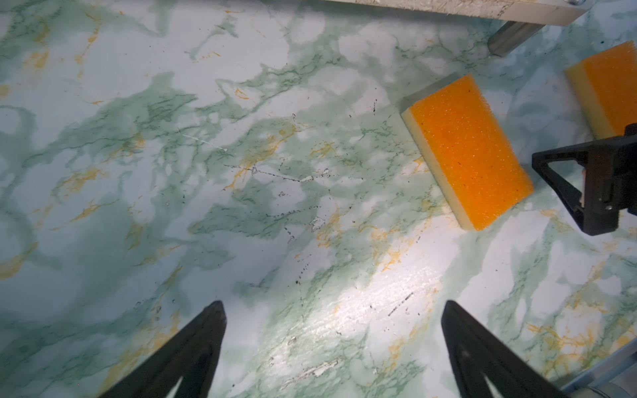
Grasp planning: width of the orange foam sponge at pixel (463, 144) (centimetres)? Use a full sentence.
A grasp on the orange foam sponge at pixel (463, 144) requires a jaw opening of about 7.3 centimetres.
